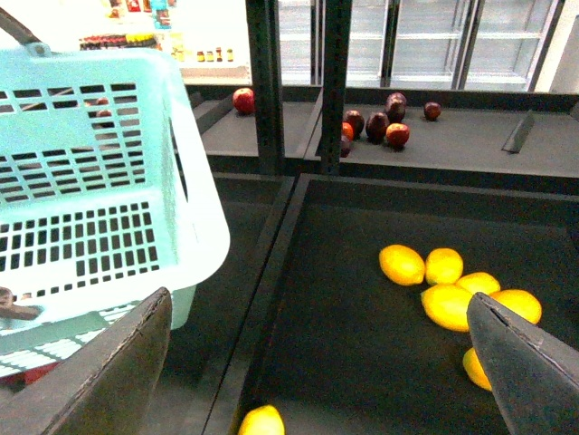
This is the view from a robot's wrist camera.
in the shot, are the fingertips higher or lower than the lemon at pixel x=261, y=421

higher

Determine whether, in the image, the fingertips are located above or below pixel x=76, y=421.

above

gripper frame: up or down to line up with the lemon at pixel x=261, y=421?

down

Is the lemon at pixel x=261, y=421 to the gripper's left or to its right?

left

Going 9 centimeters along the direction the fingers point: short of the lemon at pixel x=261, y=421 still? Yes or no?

yes

